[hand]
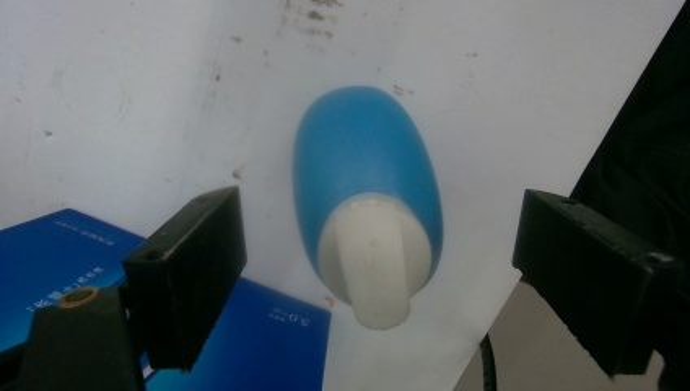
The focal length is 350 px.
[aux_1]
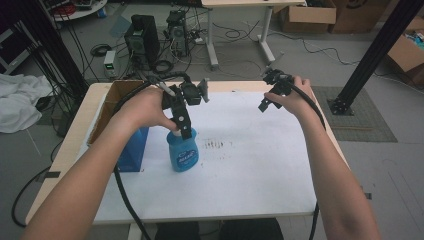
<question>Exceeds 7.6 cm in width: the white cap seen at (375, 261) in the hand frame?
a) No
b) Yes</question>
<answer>a</answer>
